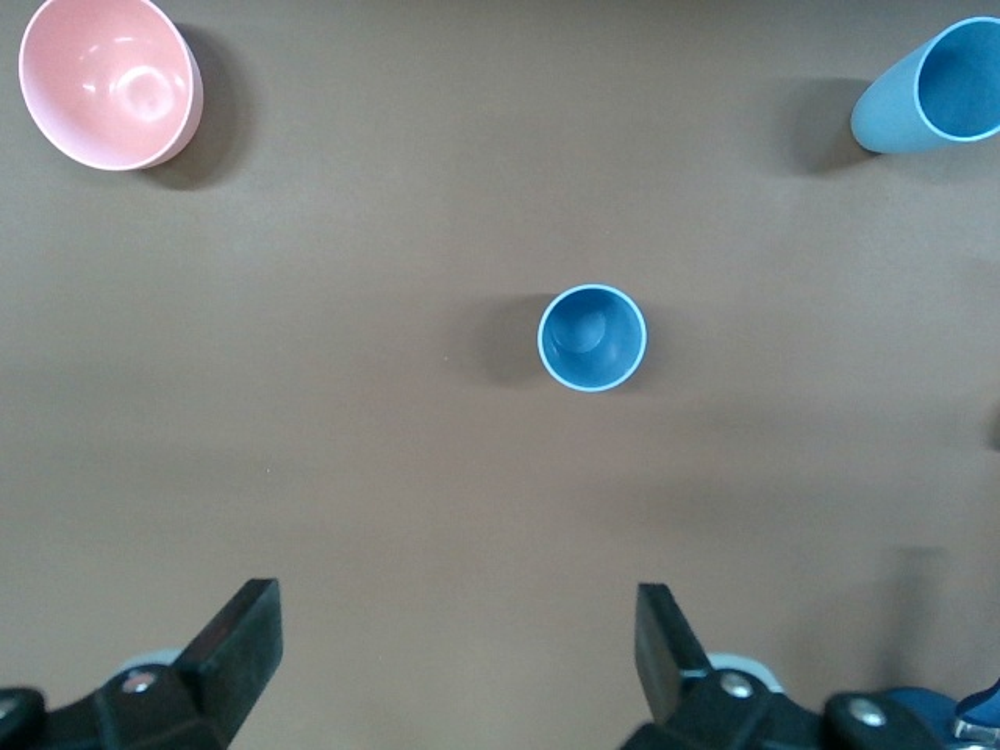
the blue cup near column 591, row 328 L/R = right
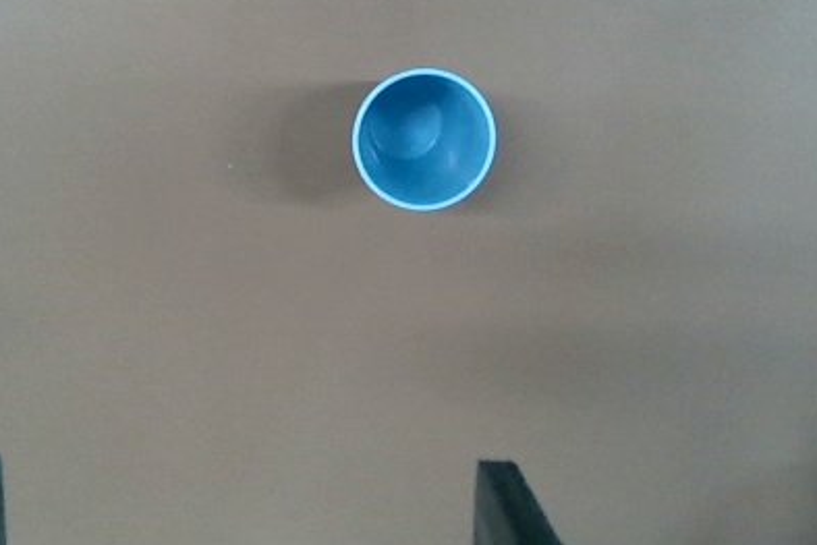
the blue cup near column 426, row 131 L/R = right
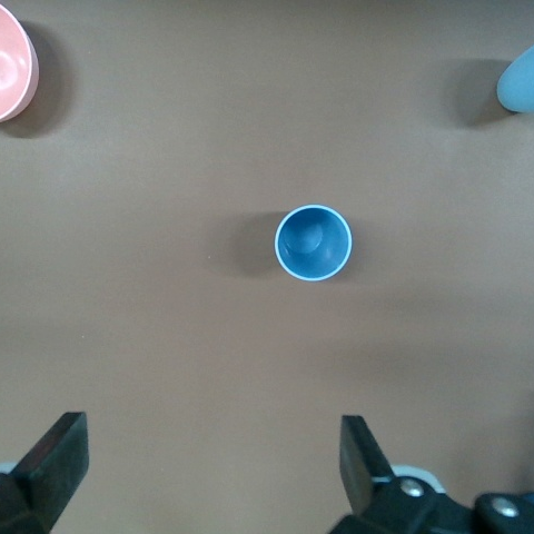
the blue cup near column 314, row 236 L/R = right
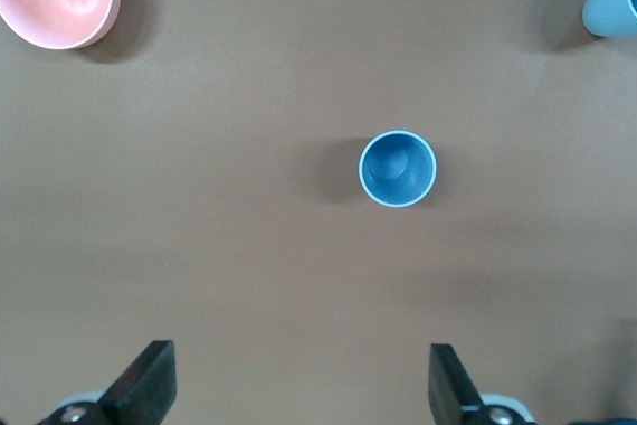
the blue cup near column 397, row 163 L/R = right
